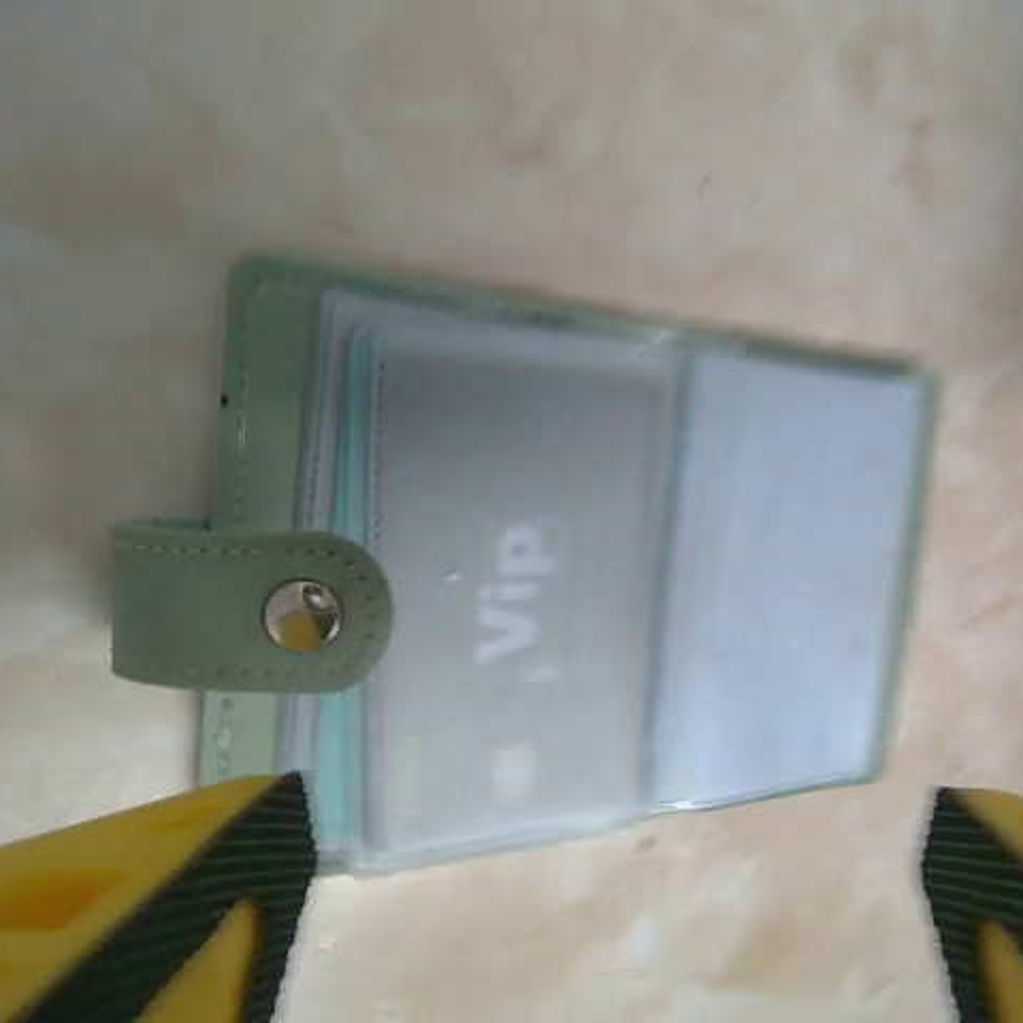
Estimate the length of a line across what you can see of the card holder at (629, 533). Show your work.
Physical size ≈ 10.7 cm
Edges: (470, 854), (553, 306)
Apparent size = √((553 − 470)² + (854 − 306)²) = 554 px
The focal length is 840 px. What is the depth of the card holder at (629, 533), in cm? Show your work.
Depth = focal length × physical size ÷ apparent size = 840 × 10.7 ÷ 554 = 16.2 cm
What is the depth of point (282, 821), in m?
0.087
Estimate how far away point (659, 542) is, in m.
0.174
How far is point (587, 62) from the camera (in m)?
0.153
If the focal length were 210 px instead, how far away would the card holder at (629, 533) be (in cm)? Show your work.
Depth = focal length × physical size ÷ apparent size = 210 × 10.7 ÷ 554 = 4.1 cm
